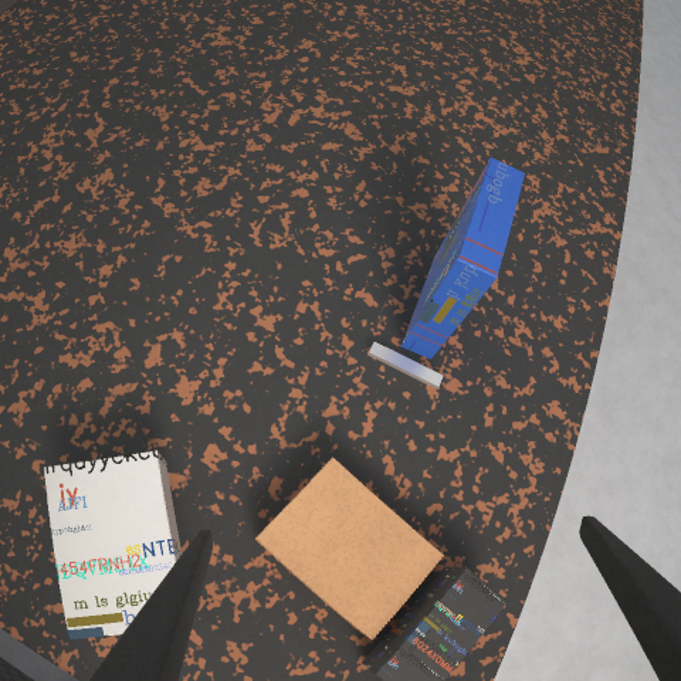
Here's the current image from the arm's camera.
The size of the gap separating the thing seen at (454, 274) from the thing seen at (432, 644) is 7.2 inches.
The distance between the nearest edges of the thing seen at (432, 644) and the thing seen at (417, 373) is 6.1 inches.
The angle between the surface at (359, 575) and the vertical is 90°.
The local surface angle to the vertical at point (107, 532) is 90°.
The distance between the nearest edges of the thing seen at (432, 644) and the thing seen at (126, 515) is 5.3 inches.
